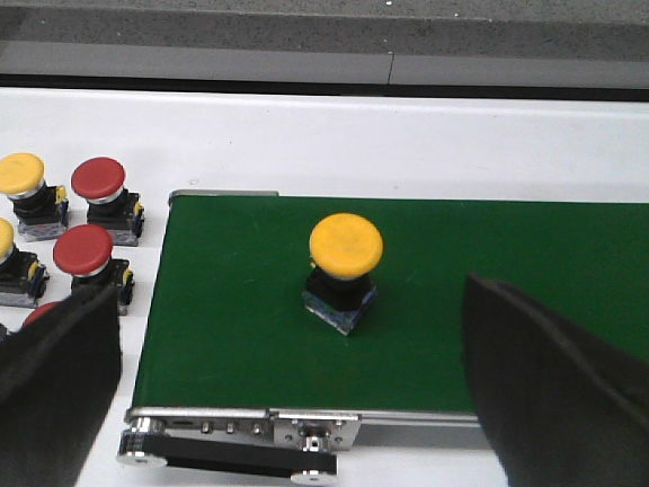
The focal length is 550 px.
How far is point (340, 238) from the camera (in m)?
0.287
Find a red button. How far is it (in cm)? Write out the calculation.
Position in the image: (81, 250)
Opposite edges: (53, 250), (110, 250)
Size in the image = 110 - 53 = 57 px
Real size ~ 3.6 cm
Distance from the camera = focal length * real size / size in the image = 550 * 3.6 / 57 = 34.7 cm
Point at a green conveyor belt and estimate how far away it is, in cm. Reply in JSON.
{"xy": [234, 339], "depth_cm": 32.8}
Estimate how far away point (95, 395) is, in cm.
9.6
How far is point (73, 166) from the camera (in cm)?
50.1
